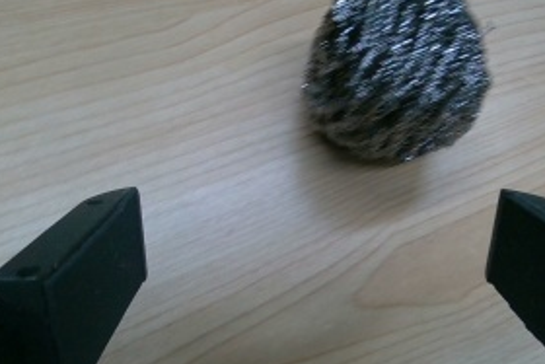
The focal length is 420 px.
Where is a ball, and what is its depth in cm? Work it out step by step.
Pixel: (398, 61)
Edge pixels: (321, 21), (481, 101)
Apparent size = √((481 - 321)² + (101 - 21)²) = 179 px
Physical size ≈ 5.4 cm
Distance = focal length × physical size / apparent size = 420 × 5.4 / 179 = 12.7 cm
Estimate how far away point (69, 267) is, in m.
0.067
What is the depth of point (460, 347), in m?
0.127
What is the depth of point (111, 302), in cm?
8.2
